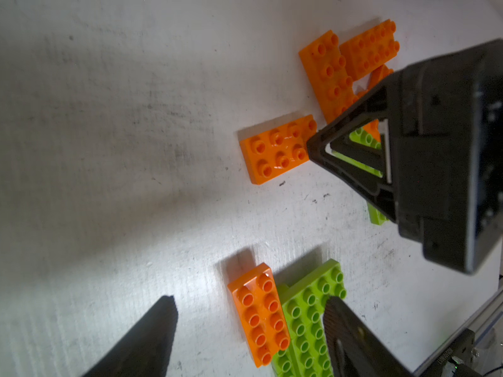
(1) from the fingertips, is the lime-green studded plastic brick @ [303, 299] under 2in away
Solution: no
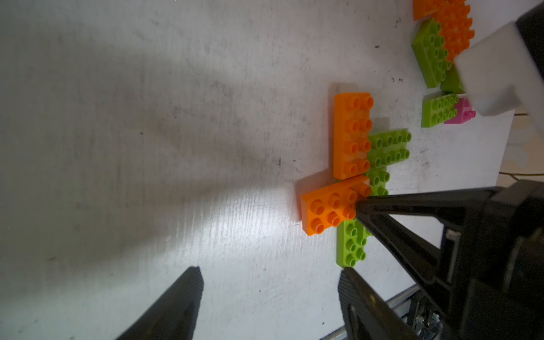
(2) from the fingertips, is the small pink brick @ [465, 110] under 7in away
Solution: no
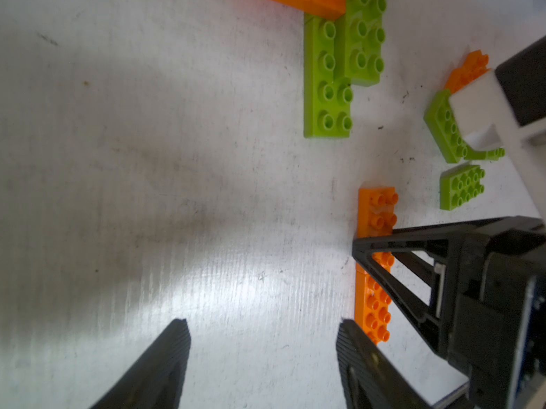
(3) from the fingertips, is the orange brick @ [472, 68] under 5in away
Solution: no
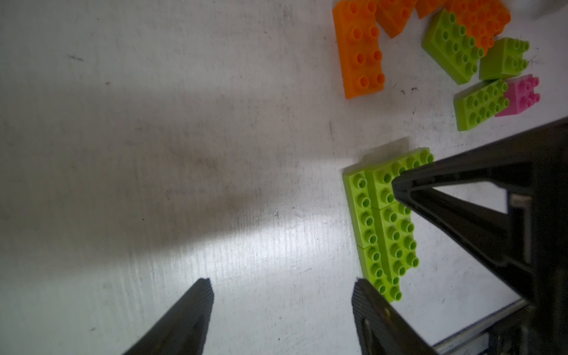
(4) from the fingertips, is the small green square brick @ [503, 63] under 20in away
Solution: yes
